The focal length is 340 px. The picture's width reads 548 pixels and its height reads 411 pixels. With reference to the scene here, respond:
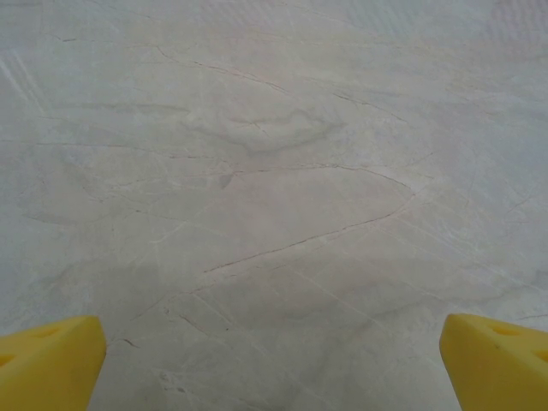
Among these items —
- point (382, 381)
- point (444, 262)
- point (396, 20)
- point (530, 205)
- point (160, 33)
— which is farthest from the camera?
point (396, 20)

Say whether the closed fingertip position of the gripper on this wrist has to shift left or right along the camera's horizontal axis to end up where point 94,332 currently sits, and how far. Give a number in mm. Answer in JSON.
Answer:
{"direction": "left", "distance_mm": 48}

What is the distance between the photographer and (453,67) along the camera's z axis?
0.838 ft

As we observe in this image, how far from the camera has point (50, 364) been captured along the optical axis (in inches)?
2.85

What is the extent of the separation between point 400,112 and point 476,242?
0.098 metres

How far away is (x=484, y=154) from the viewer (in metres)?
0.202

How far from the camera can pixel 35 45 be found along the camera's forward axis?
9.38 inches

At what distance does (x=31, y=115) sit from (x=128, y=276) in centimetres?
12.8

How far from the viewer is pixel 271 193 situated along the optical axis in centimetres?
17.6

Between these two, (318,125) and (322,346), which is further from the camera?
(318,125)

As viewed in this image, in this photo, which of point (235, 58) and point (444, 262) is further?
point (235, 58)

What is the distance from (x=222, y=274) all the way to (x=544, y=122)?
23.5 centimetres

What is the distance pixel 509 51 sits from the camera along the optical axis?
273mm

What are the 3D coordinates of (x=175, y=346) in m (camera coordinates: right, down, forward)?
(-0.036, 0.055, 0.131)

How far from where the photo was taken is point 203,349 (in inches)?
5.14

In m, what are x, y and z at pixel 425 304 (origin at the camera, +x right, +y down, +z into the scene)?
(0.069, 0.043, 0.146)

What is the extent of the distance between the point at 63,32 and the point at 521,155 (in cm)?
32.8

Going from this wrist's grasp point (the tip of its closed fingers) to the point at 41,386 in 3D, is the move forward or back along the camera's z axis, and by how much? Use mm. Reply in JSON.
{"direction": "back", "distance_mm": 23}

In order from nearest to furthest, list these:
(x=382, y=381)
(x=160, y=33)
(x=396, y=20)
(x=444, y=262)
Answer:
(x=382, y=381) < (x=444, y=262) < (x=160, y=33) < (x=396, y=20)

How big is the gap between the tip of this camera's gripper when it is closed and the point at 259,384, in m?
0.045

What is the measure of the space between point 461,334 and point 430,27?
0.291 metres

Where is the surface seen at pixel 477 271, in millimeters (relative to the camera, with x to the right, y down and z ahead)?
(98, 31, 157)

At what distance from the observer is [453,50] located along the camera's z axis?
27.0 centimetres

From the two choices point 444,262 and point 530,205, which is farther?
point 530,205

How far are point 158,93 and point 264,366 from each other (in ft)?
0.573

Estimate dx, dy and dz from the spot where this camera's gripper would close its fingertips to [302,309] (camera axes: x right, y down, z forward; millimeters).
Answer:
(13, 8, 49)

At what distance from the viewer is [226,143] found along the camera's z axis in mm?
194
